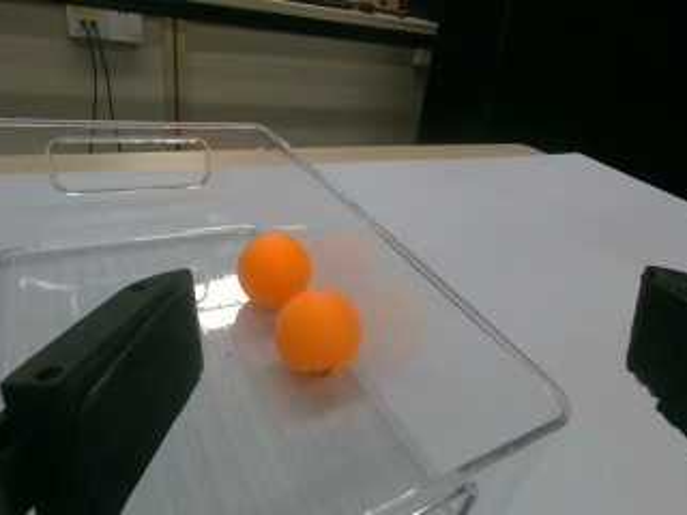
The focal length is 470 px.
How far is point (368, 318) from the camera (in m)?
0.227
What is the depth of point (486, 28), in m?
1.321
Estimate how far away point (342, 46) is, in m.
1.585
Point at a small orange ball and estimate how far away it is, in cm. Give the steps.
Position in the image: (318, 322)
Endpoints: (275, 332), (359, 332)
Apparent size = 359 − 275 = 84 px
Physical size ≈ 3.8 cm
Distance from the camera = focal length × physical size / apparent size = 470 × 3.8 / 84 = 21.3 cm
